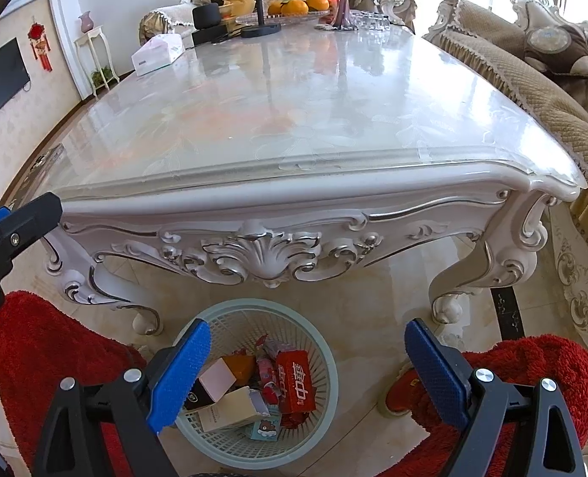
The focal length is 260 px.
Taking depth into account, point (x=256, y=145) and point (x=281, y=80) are 13.2cm apart.
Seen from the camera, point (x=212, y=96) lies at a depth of 23.9cm.
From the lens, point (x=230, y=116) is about 20.2cm away.
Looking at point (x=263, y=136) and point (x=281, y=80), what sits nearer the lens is point (x=263, y=136).
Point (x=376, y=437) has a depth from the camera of 40.1cm.
